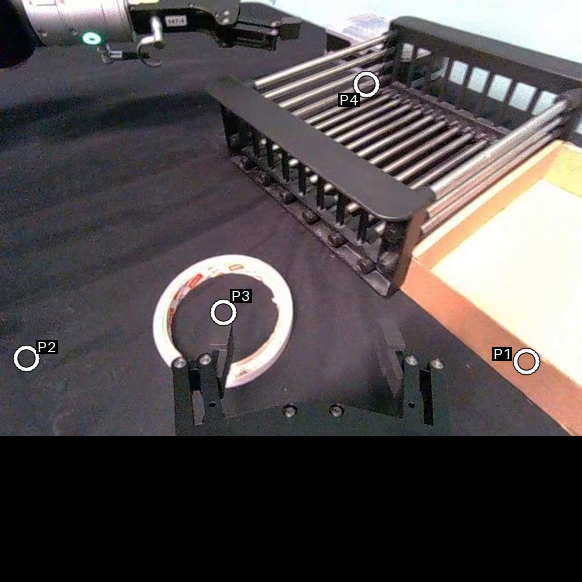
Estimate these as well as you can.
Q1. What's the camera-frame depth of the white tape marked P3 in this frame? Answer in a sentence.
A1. In camera coordinates, the white tape marked P3 has a depth of 24.7 cm.

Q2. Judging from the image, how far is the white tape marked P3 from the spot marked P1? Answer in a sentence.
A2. Taking depth into account, the white tape marked P3 and the spot marked P1 are 18.3 cm apart.

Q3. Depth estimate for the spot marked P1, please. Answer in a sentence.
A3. The depth of the spot marked P1 is 18.8 cm.

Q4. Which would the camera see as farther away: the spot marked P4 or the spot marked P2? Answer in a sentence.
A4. Given the spot marked P4 and the spot marked P2, the farther one from the lens is the spot marked P4.

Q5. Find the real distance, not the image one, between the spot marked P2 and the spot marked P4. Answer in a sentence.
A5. The estimated distance from the spot marked P4 to the spot marked P2 is 41.1 cm.

